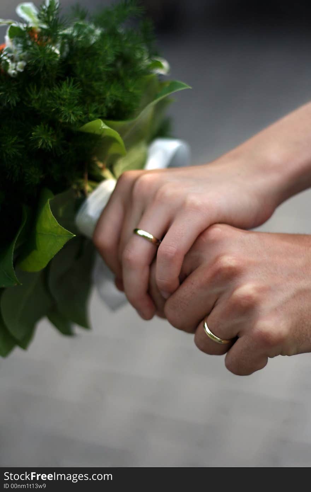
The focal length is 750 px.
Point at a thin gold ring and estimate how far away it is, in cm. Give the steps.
Position in the image: (213, 336)
Edge pixels: (203, 326), (225, 344)
Apparent size = √((225 − 203)² + (344 − 326)²) = 28 px
Real size ≈ 1.9 cm
Distance = focal length × real size ÷ apparent size = 750 × 1.9 ÷ 28 = 50.9 cm
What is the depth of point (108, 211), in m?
0.548
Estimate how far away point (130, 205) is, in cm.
54.7
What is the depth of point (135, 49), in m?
0.562
